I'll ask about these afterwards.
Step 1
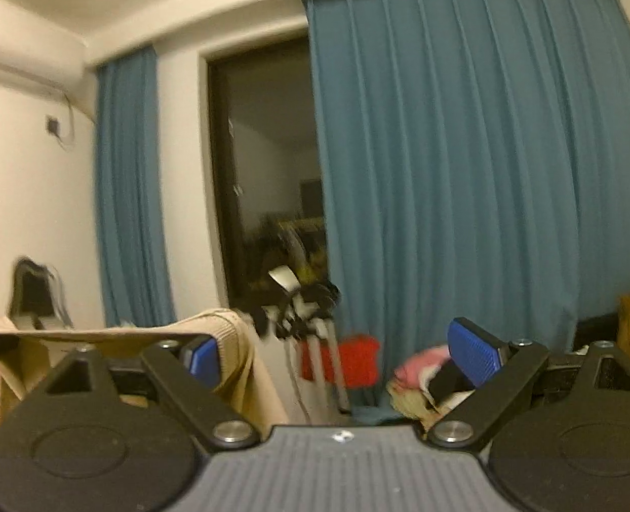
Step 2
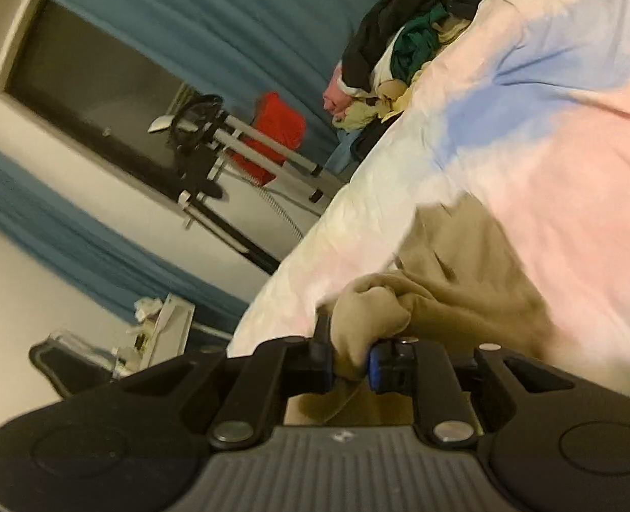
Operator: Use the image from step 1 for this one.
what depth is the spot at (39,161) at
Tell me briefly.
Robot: Its depth is about 150 centimetres.
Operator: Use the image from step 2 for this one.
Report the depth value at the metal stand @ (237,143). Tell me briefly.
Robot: 114 centimetres.
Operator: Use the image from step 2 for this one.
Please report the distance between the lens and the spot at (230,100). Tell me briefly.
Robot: 149 centimetres or so.
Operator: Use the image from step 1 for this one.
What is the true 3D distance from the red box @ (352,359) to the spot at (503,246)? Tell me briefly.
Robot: Just about 82 centimetres.
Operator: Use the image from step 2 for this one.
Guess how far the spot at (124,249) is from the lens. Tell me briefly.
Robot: It's roughly 182 centimetres from the lens.
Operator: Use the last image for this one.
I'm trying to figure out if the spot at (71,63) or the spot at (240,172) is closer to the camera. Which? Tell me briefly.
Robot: The nearer one is the spot at (240,172).
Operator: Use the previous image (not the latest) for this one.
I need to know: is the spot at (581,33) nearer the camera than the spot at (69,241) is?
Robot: Yes.
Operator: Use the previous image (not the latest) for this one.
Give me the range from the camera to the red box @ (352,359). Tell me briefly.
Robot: 136 centimetres from the camera.
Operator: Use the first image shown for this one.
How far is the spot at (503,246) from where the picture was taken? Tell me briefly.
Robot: Around 151 centimetres.
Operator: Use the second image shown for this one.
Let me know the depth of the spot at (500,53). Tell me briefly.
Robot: 45 centimetres.
